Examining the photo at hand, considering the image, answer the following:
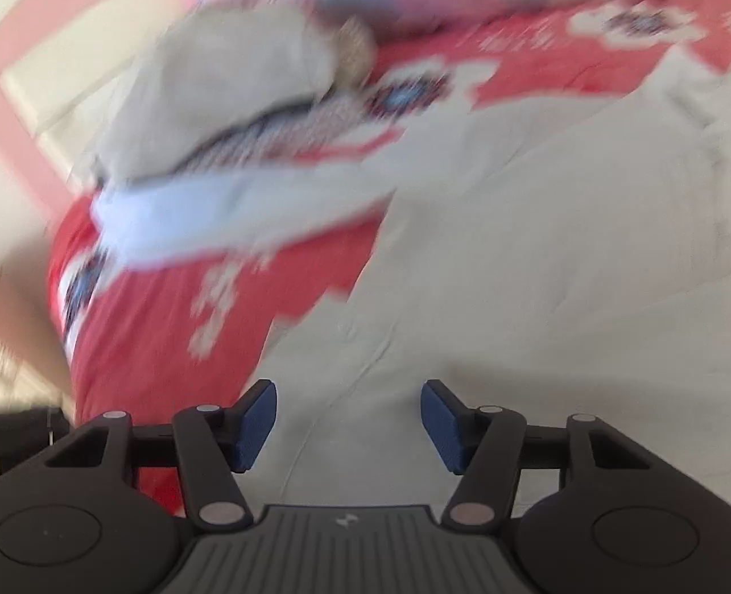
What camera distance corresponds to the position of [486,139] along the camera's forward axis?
0.31 metres

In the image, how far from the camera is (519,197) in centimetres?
27.1

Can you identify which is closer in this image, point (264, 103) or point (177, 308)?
point (177, 308)

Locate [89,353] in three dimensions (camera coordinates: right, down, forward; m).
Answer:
(-0.274, 0.057, 0.358)

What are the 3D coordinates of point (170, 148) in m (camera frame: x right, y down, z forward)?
(-0.231, -0.178, 0.448)

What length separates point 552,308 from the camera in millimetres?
205

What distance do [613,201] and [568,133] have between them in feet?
0.29

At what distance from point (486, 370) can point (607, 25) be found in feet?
1.99

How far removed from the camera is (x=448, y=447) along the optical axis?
0.10 metres

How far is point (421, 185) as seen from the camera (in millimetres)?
317

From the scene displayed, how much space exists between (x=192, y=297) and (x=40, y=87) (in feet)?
2.70

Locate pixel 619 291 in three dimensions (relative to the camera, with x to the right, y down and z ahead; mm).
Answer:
(132, -2, 193)

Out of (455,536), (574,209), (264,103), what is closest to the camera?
(455,536)

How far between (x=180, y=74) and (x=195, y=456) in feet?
1.71

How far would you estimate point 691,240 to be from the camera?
19.2 cm

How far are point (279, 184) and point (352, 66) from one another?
220mm

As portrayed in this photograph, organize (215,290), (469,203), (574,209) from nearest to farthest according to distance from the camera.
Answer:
(574,209), (469,203), (215,290)

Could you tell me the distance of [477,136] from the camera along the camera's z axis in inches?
12.36

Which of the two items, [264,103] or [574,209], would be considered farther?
[264,103]

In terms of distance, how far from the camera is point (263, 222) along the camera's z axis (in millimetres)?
379

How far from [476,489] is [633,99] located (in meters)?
0.37

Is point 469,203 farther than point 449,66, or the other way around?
point 449,66

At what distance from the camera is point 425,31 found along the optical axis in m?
0.66
